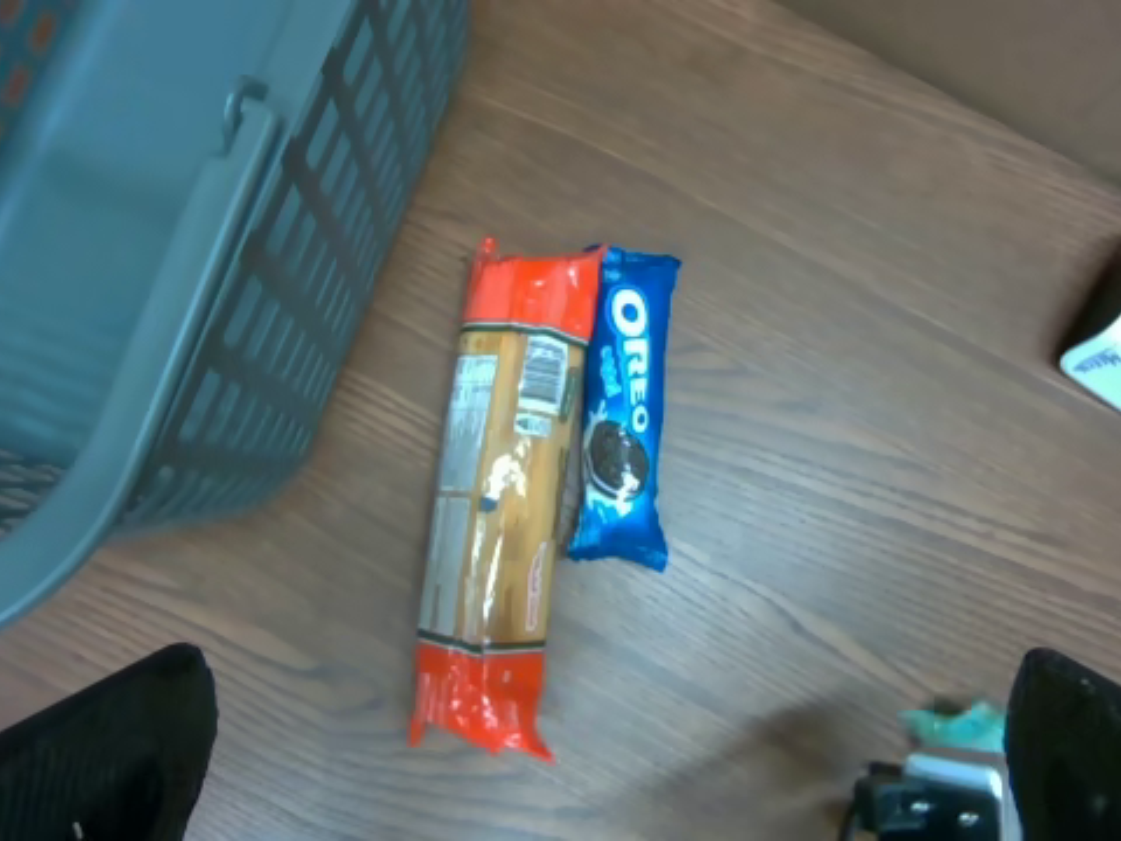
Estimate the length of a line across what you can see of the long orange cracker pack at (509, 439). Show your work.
Real span ≈ 27.3 cm
Endpoints: (478, 744), (529, 258)
Span in pixels = √((529 - 478)² + (744 - 258)²) = 489 px
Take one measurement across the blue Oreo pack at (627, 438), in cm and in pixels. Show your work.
Real span ≈ 18.2 cm
Endpoints: (618, 556), (643, 256)
Span in pixels = √((643 - 618)² + (556 - 256)²) = 301 px
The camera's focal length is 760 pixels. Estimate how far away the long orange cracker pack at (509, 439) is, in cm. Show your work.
Distance from the camera = focal length × real span / span in pixels = 760 × 27.3 / 489 = 42.4 cm
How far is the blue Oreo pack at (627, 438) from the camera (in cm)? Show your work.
Distance from the camera = focal length × real span / span in pixels = 760 × 18.2 / 301 = 46.0 cm
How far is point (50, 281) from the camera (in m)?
0.45
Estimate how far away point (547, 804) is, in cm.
44.6
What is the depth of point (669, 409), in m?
0.49
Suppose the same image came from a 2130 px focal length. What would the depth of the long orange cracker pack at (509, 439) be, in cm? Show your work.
Distance from the camera = focal length × real span / span in pixels = 2130 × 27.3 / 489 = 118.9 cm
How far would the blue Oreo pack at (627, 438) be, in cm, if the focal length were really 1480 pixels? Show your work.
Distance from the camera = focal length × real span / span in pixels = 1480 × 18.2 / 301 = 89.5 cm
